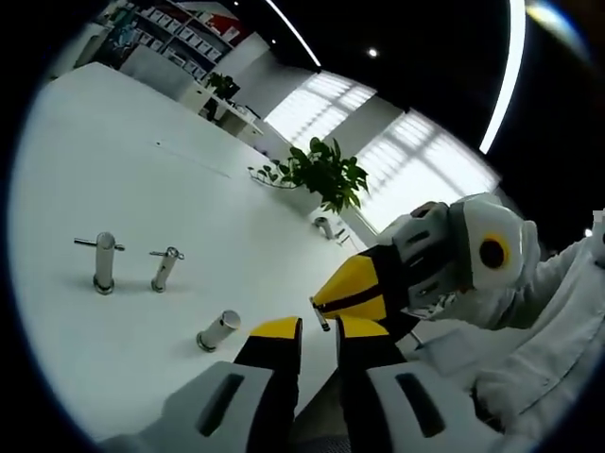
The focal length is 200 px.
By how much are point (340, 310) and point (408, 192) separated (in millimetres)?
2540

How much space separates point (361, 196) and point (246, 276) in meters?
2.449

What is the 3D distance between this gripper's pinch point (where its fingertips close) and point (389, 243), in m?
0.072

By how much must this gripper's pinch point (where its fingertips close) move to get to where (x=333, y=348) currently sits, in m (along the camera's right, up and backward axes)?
(0.030, -0.168, -0.218)

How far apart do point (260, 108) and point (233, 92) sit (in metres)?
1.204

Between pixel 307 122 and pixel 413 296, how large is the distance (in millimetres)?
3755

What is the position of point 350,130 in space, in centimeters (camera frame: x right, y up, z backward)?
(53.6, 155.7, -281.1)

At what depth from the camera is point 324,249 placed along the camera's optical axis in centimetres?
79.2

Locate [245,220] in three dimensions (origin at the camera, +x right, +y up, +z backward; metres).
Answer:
(-0.169, 0.024, -0.457)

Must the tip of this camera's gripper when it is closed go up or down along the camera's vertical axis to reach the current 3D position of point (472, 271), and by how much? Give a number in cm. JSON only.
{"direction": "up", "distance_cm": 2.5}

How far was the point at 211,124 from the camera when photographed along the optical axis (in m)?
0.874

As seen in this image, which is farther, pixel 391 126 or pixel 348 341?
pixel 391 126

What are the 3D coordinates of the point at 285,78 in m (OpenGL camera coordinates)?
(-0.751, 3.697, -3.795)

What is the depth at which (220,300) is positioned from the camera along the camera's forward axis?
0.766 ft

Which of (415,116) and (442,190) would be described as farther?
(415,116)

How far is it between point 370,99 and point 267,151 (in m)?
2.120

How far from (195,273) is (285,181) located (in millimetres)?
659

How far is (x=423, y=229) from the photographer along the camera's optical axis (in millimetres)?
137

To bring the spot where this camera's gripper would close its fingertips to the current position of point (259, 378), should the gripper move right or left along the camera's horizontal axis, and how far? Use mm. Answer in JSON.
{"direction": "left", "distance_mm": 23}

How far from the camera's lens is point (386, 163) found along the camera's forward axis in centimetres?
251.5

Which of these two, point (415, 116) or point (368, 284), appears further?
point (415, 116)

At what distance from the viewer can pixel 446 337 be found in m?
1.224

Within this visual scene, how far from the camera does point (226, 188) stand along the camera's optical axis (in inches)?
19.63

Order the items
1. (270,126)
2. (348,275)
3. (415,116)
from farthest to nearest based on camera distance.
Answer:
(270,126)
(415,116)
(348,275)

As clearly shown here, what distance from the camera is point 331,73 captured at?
3.316 metres

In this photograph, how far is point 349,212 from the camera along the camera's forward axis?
2595 mm

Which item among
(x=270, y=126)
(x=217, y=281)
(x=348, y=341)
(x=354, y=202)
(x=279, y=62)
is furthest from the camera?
(x=279, y=62)
